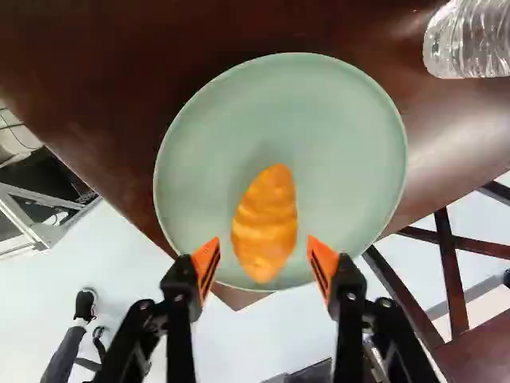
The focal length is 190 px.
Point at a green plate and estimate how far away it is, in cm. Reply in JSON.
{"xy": [343, 120], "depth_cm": 17.2}
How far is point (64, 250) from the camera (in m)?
1.067
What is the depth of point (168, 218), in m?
0.185
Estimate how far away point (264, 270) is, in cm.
20.3
